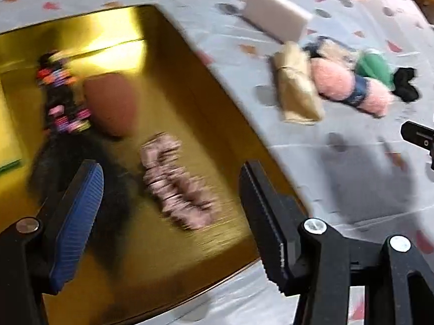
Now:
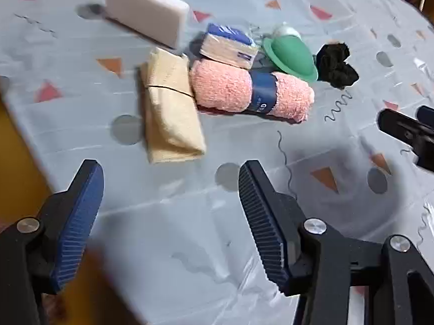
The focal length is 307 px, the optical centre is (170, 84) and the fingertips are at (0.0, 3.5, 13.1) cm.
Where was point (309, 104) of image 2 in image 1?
[387, 104]
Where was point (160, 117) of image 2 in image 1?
[294, 87]
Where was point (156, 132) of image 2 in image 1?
[291, 98]
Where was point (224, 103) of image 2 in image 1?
[332, 90]
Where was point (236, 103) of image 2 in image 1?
[341, 91]
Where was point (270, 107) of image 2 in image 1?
[362, 100]
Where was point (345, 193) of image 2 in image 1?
[411, 173]
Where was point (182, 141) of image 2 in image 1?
[309, 108]
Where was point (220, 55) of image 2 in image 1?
[332, 56]
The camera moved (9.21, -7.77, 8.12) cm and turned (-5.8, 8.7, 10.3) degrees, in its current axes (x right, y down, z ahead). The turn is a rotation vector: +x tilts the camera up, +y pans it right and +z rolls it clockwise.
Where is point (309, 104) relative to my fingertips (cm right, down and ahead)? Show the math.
Same point in image 1: (387, 104)
Lens distortion: too large to triangulate
Estimated depth ≈ 28.5 cm
Right of the camera ≈ 14.0 cm
Down from the camera ≈ 2.0 cm
From the fingertips = (right, down, depth) - fingertips = (14.0, 2.0, 28.5) - (0.0, 3.5, 13.1) = (14.0, -1.5, 15.4) cm
Is that point where the fingertips would close? no
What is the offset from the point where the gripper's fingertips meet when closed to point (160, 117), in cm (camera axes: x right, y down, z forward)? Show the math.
Same point in image 1: (294, 87)
Lens distortion: too large to triangulate
Estimated depth ≈ 24.8 cm
Right of the camera = (x - centre x) * depth / focal length = (160 - 170) * 24.8 / 307 = -0.8 cm
Down from the camera = (y - centre y) * depth / focal length = (117 - 84) * 24.8 / 307 = 2.7 cm
From the fingertips = (right, down, depth) - fingertips = (-0.8, 2.7, 24.8) - (0.0, 3.5, 13.1) = (-0.8, -0.8, 11.7) cm
Is that point where the fingertips would close? no
